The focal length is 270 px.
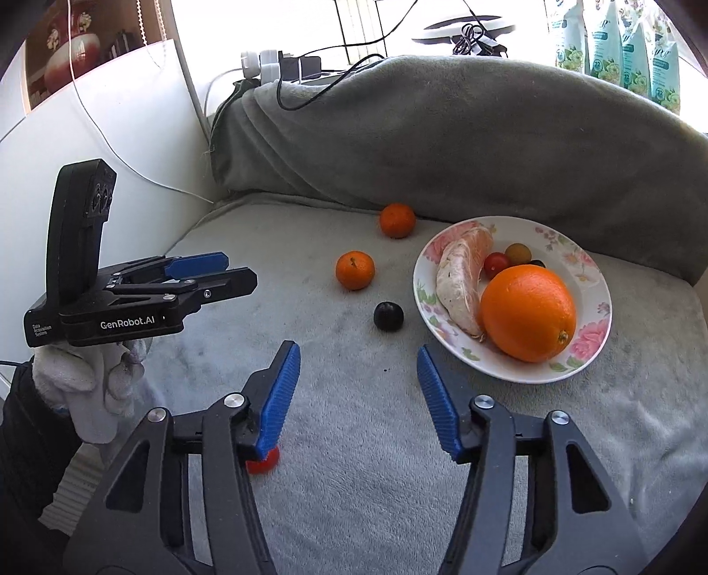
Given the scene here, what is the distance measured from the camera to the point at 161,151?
357mm

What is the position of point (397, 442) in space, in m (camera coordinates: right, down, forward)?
(0.027, 0.106, 0.152)

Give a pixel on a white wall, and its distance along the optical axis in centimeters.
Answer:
(159, 121), 32.9 centimeters

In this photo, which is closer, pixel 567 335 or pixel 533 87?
pixel 567 335

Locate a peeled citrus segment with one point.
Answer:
[460,279]

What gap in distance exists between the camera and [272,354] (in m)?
0.223

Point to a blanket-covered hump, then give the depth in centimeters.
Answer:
(465,142), 22.9 centimeters

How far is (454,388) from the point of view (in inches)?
3.20

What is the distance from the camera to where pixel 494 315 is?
0.162 m

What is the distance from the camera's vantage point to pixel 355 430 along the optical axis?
0.163 m

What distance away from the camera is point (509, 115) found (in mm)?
190

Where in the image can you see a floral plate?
(589, 354)

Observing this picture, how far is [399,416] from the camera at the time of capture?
0.544 feet

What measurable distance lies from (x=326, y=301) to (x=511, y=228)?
0.659 feet

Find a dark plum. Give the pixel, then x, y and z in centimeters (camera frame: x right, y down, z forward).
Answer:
(388, 316), at (2.6, 2.9, 21.3)

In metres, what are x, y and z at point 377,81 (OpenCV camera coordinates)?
(0.022, -0.196, 0.218)

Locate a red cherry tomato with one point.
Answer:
(497, 264)

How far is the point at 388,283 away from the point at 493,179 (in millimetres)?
159

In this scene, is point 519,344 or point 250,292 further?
point 250,292

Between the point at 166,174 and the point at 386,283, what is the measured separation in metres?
0.438

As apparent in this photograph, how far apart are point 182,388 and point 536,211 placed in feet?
1.337

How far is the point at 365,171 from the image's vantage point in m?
0.312

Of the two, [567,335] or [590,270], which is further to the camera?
[590,270]
